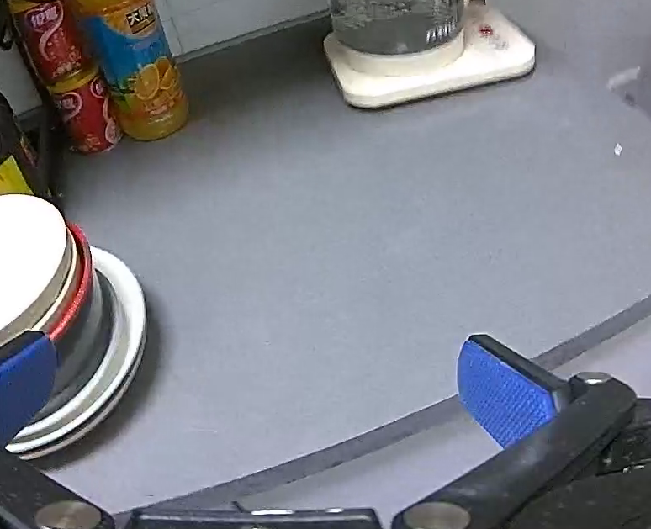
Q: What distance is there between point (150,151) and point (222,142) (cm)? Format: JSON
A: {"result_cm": 8.2}
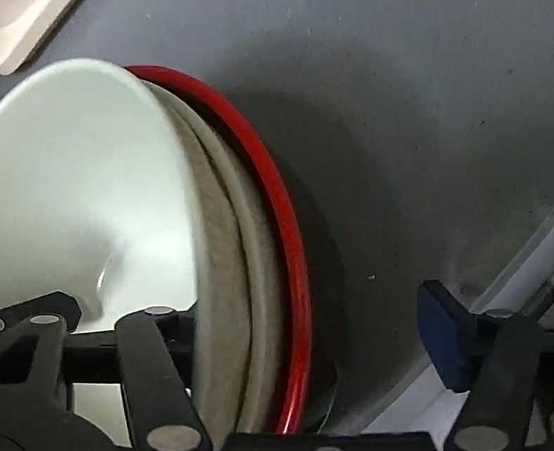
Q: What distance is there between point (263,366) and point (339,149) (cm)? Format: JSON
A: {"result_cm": 12.3}
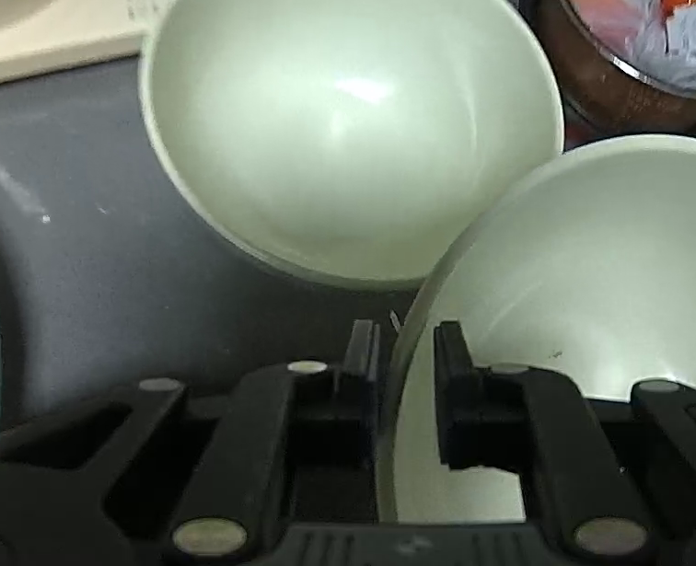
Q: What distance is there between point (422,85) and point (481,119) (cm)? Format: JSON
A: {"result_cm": 3.2}
